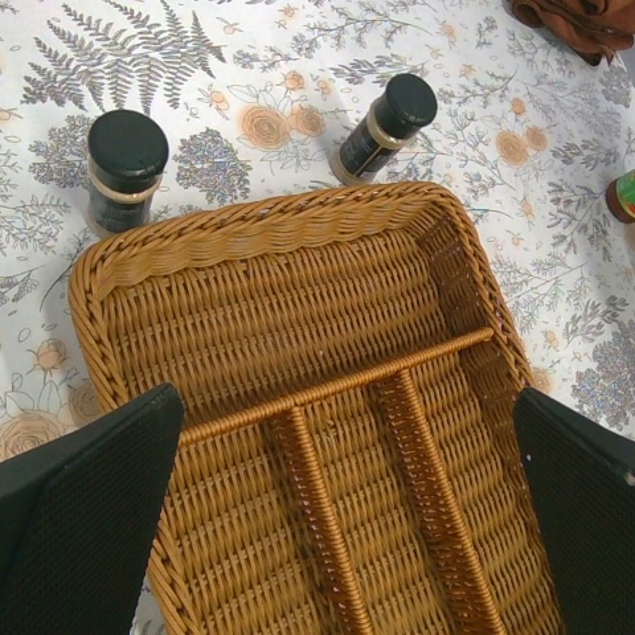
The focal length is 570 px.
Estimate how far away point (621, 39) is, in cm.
66.8
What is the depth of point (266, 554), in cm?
37.5
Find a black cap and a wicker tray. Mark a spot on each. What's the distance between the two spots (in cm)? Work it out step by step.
Black cap: pixel (126, 142), depth ≈ 30.1 cm
Wicker tray: pixel (310, 304), depth ≈ 43.2 cm
Difference in the image plane ≈ 12.0 cm
Depth difference = 43.2 - 30.1 = 13.1 cm
Total distance = √(difference in the image plane² + depth difference²) = √(12.0² + 13.1²) = 17.8 cm
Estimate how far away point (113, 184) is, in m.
0.308
